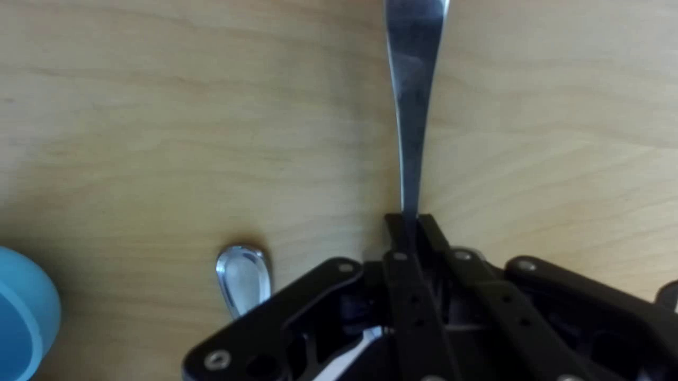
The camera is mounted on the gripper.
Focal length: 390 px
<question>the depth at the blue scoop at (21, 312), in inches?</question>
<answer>I'd say 6.5 in.</answer>
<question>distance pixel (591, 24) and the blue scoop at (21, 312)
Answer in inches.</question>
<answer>I get 10.2 in.</answer>
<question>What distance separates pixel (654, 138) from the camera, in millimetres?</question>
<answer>167 mm.</answer>
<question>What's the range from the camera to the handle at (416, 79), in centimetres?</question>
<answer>It's 14.8 cm away.</answer>
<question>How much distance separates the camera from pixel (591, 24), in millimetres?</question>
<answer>Its depth is about 149 mm.</answer>
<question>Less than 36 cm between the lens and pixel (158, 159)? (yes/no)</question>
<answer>Yes.</answer>
